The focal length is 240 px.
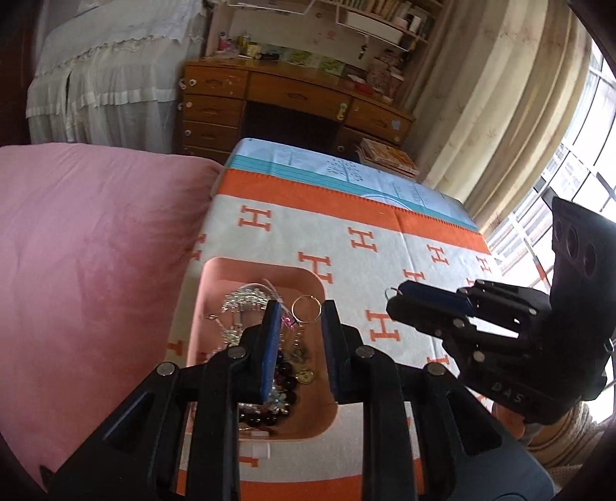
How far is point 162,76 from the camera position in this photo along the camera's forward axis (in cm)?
80.5

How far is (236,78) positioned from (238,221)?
0.947 meters

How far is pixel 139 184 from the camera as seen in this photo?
49.1 centimetres

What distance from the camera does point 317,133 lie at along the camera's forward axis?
3.735 feet

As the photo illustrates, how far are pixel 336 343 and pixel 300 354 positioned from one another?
0.549 ft

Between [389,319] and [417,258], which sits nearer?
[389,319]

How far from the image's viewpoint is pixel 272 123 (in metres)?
1.115

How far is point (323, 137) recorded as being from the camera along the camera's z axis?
1151mm

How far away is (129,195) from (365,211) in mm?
547

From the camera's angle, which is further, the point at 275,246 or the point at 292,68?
the point at 292,68

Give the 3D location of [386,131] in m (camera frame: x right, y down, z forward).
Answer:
(0.431, -0.560, 1.064)

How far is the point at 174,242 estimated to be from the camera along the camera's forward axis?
430 millimetres

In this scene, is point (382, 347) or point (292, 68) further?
point (292, 68)

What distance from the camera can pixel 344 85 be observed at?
3.360 ft

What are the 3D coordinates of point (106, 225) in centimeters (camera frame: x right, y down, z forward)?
(-43.7, -3.6, 39.5)

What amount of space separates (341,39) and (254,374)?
5.599 feet

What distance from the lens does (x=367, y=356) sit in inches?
3.01

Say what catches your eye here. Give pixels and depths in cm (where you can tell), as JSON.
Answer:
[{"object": "small pink stone", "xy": [287, 321]}, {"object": "pink bedcover", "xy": [96, 239]}, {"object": "silver rhinestone hair comb", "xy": [246, 303], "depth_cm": 23.0}, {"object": "thin ring", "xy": [306, 308]}, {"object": "pink tray", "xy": [327, 401], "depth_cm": 18.1}]
